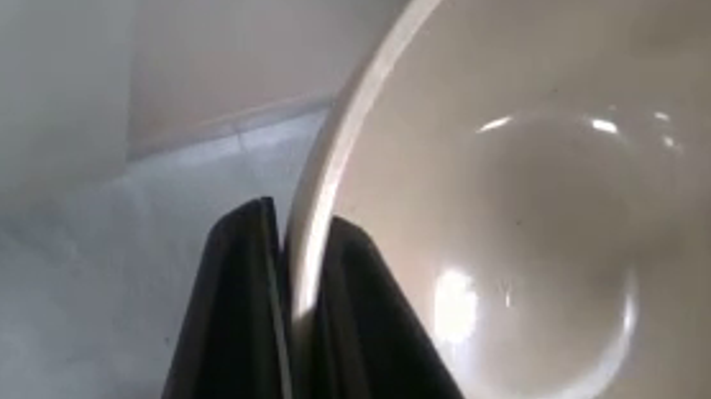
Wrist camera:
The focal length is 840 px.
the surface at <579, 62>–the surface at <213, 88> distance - 0.501 m
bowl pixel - <694, 187>
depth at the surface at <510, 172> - 0.180 m
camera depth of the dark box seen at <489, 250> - Can't see any dark box
